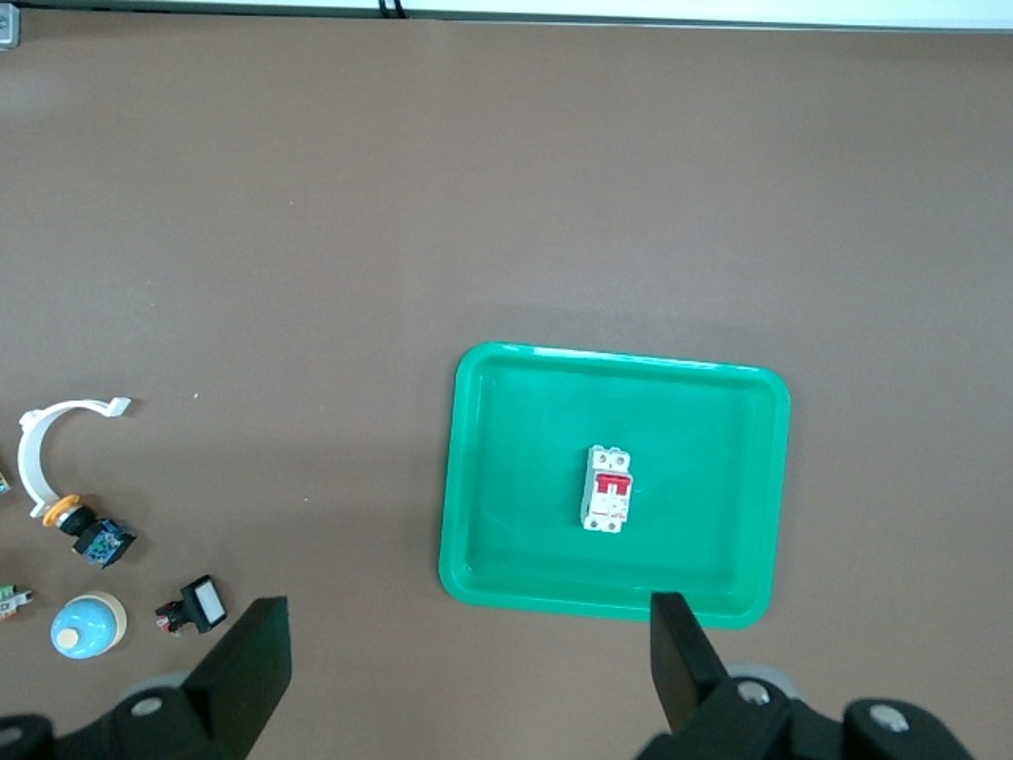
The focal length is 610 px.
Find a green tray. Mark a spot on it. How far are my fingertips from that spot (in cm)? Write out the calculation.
Where the fingertips would meet: pixel (469, 605), depth ≈ 16.4 cm
Green tray: pixel (701, 428), depth ≈ 63.0 cm
Ahead = object depth − fingertip depth = 63.0 − 16.4 = 46.6 cm
Right of the fingertips ≈ 20.8 cm
Down from the fingertips ≈ -1.3 cm
Total distance = √(ahead² + right² + down²) = √(46.6² + 20.8² + (-1.3)²) = 51.0 cm
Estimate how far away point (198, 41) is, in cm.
62.9
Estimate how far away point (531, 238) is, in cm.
62.8
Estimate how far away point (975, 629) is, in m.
0.630
